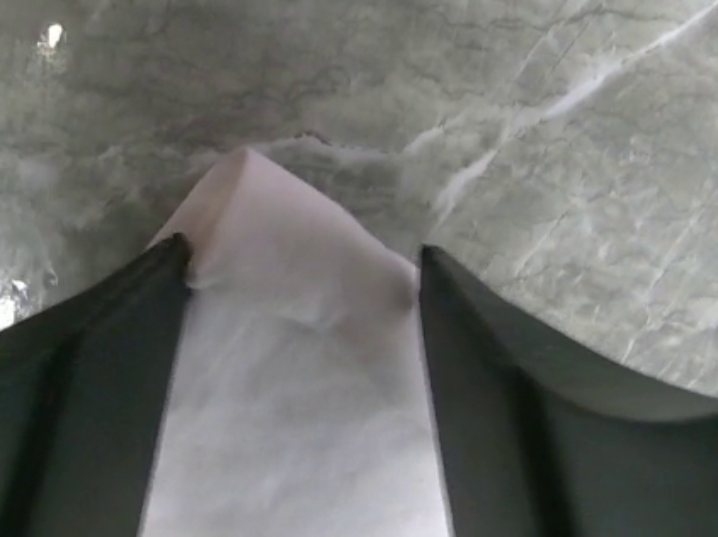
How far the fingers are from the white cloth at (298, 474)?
6.1 centimeters away.
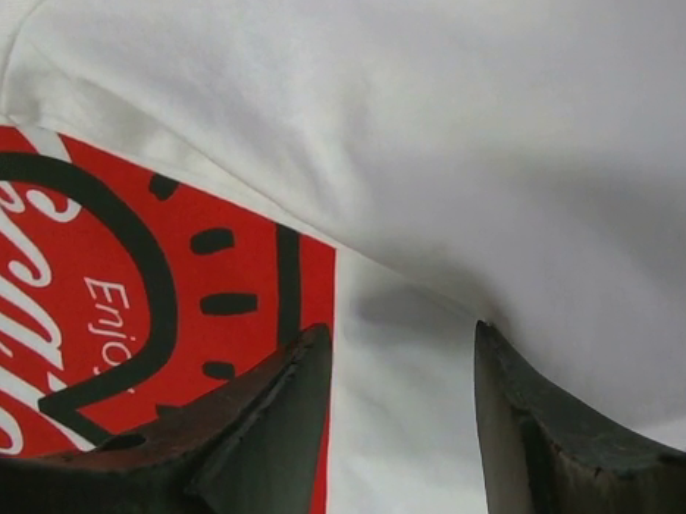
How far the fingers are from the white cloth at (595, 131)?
7.1 centimeters away.
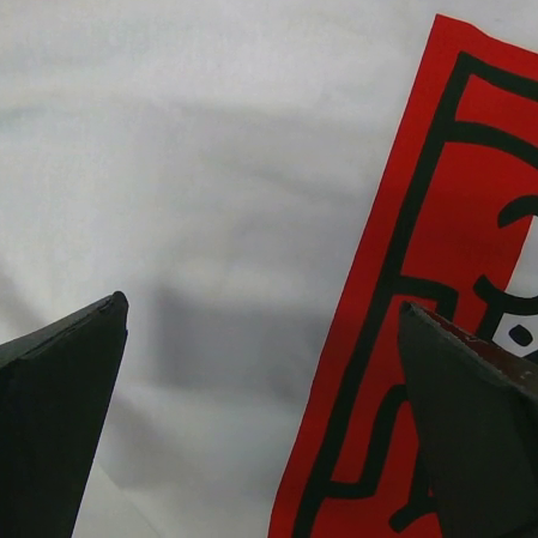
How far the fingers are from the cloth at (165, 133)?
7.3 centimeters away.
